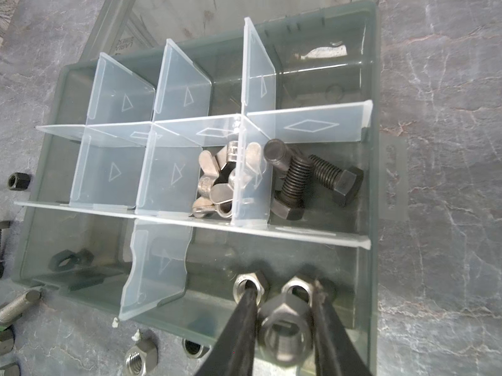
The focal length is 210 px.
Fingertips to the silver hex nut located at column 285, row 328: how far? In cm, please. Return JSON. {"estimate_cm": 1.0}
